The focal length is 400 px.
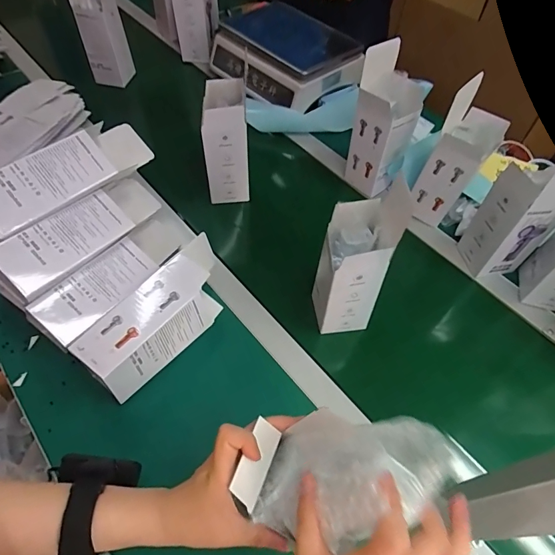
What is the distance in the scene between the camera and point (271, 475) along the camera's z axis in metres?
0.331

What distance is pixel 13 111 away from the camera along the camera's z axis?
0.775 meters

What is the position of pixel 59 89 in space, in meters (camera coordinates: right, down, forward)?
(-0.461, -0.399, 0.852)

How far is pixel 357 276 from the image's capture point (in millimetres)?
486

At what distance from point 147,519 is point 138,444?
0.213m

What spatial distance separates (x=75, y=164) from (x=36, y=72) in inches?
25.90

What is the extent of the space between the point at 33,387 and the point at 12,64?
800mm

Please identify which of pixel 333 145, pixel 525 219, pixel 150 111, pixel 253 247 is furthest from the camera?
pixel 253 247

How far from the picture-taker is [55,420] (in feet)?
1.696

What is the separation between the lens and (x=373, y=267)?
0.477 metres

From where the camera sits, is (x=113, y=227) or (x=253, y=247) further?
(x=253, y=247)

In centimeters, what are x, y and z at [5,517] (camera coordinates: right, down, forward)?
(-20.8, 18.4, 30.9)

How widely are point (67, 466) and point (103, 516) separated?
73 mm

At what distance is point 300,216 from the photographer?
108.5cm

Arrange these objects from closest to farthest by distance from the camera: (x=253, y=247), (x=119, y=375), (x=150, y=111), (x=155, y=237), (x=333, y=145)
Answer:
(x=119, y=375) < (x=155, y=237) < (x=333, y=145) < (x=150, y=111) < (x=253, y=247)

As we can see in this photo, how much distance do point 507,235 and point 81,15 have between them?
0.893m

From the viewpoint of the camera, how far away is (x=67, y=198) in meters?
0.506

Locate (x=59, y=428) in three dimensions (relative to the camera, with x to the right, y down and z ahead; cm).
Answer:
(-27.7, 19.1, 51.0)

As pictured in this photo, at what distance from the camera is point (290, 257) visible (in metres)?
1.161

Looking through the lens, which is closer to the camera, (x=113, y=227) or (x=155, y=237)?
(x=113, y=227)

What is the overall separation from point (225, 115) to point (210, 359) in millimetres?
356

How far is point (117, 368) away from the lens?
481 millimetres

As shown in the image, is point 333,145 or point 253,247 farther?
point 253,247
